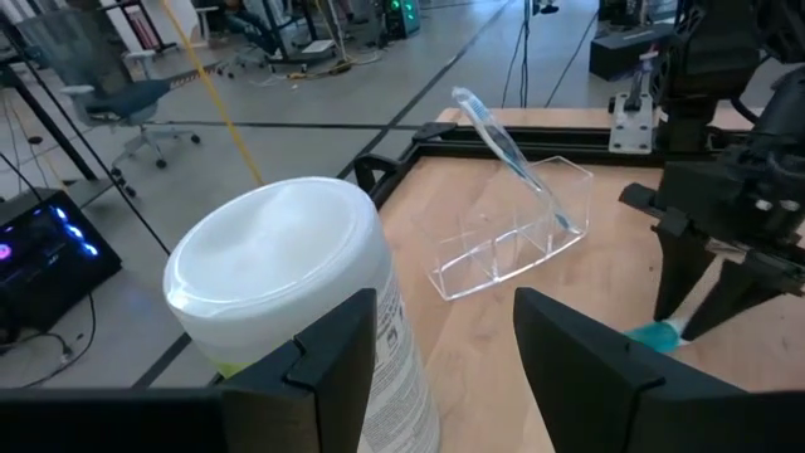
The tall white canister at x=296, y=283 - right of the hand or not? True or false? False
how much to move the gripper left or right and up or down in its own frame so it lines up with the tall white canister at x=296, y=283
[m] 0.055 to the left, then 0.021 down
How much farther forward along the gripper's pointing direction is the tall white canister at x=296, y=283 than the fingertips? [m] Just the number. 0.051
